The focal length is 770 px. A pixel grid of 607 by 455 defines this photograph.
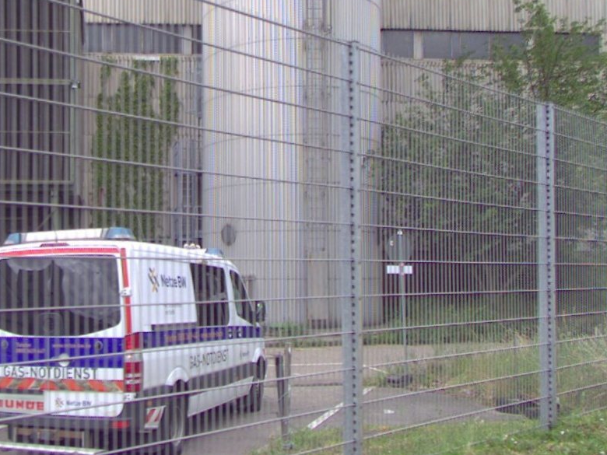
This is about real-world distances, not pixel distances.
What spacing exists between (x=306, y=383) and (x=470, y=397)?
2.96 meters

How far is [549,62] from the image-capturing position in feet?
83.5

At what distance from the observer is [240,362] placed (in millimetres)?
10910

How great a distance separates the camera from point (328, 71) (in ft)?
14.4

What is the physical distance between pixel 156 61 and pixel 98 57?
0.98 ft

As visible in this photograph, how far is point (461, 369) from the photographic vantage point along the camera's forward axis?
15.4m

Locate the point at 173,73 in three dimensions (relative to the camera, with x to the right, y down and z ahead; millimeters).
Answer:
(-591, -673, 3482)

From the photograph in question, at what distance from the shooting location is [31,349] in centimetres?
776

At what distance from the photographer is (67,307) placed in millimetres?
3006

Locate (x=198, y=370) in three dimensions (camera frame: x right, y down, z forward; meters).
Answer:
(-1.28, 1.66, 9.22)

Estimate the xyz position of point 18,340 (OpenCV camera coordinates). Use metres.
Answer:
(-2.98, 1.14, 7.68)

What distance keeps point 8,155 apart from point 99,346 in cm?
1692

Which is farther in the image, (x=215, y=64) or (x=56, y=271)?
(x=215, y=64)

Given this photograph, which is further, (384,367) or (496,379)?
(384,367)

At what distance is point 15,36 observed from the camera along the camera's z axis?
283cm

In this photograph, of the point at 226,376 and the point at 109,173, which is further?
the point at 109,173

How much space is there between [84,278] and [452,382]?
12914mm

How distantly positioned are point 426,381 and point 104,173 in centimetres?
1917

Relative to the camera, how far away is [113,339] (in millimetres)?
7586

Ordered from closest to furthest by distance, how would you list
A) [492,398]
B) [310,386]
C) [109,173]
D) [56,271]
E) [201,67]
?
[56,271] → [201,67] → [492,398] → [310,386] → [109,173]

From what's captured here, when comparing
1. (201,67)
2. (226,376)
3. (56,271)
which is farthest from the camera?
(226,376)

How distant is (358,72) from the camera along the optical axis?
182 inches

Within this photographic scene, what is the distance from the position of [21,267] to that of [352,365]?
15.6m
